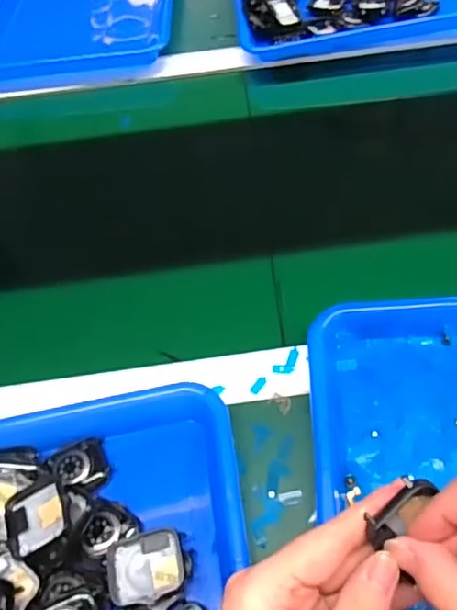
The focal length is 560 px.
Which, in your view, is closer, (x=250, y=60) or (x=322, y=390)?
(x=322, y=390)

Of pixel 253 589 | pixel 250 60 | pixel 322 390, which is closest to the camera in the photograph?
pixel 253 589

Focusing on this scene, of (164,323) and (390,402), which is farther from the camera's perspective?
(164,323)

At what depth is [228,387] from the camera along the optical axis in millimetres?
424

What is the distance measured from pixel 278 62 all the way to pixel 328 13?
8.4 cm

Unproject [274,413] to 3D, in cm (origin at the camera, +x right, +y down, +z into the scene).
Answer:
(3.4, 7.8, 40.0)

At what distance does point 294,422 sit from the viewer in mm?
394

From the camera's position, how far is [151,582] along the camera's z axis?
1.099 ft

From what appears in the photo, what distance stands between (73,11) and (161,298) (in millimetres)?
421

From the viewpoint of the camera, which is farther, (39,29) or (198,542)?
(39,29)

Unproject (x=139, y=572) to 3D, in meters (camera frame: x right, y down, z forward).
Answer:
(-0.051, 0.159, 0.340)

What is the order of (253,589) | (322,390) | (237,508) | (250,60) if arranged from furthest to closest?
(250,60), (322,390), (237,508), (253,589)

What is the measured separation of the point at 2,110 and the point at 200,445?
1.681 feet

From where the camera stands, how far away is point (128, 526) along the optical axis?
361 millimetres

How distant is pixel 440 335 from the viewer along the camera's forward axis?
40.6cm

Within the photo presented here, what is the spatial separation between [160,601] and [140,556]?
29 millimetres

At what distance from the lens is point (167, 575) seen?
1.107 ft

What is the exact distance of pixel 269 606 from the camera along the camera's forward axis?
0.222m

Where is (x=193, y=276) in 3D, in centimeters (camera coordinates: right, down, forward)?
(-5.5, -4.7, 93.1)

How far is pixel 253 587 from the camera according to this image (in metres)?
0.224

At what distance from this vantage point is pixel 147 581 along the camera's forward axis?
0.337 meters

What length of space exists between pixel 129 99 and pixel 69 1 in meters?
0.201

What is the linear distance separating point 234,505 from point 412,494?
0.141 m
